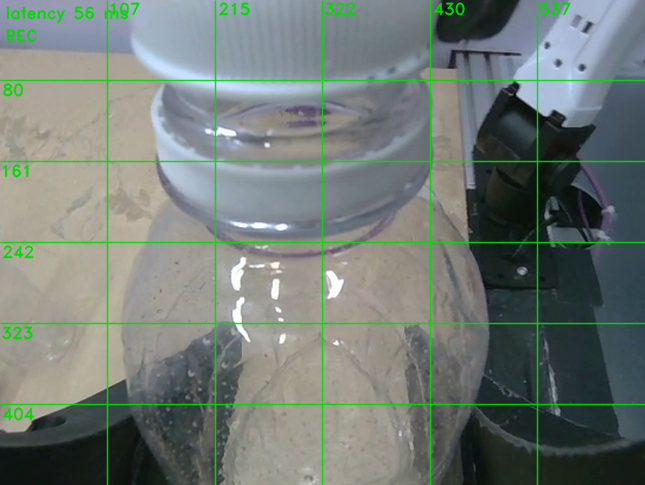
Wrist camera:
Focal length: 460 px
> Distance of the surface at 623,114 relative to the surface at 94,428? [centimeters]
About 68.5 centimeters.
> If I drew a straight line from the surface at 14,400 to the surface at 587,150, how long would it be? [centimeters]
About 65.6 centimeters.
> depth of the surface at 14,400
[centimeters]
About 41.4 centimeters.
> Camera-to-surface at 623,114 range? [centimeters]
About 57.5 centimeters.
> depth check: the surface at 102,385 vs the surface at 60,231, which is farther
The surface at 60,231.
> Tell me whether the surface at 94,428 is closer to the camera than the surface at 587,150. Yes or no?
Yes.
